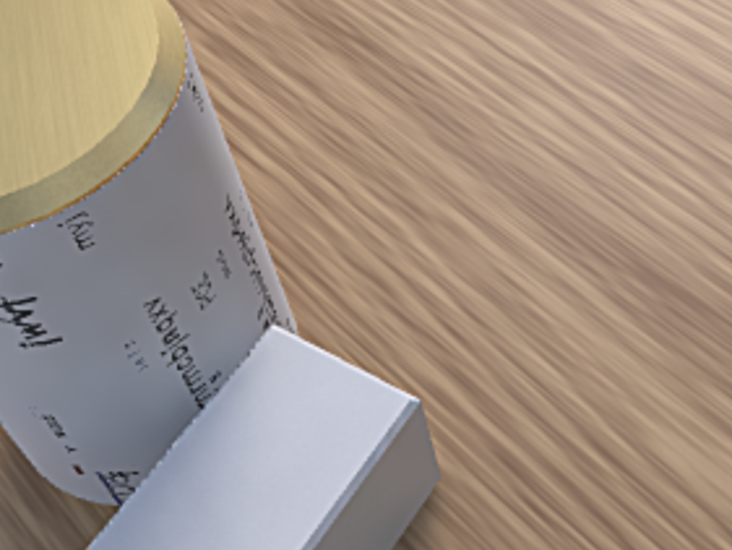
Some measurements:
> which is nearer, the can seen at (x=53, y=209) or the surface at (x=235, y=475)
the can seen at (x=53, y=209)
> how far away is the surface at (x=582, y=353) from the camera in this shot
roughly 30.5 cm
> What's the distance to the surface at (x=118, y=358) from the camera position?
roughly 25.1 cm
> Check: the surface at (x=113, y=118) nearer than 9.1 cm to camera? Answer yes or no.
no
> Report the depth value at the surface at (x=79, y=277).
roughly 23.1 cm
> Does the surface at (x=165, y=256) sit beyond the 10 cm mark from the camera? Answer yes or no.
yes
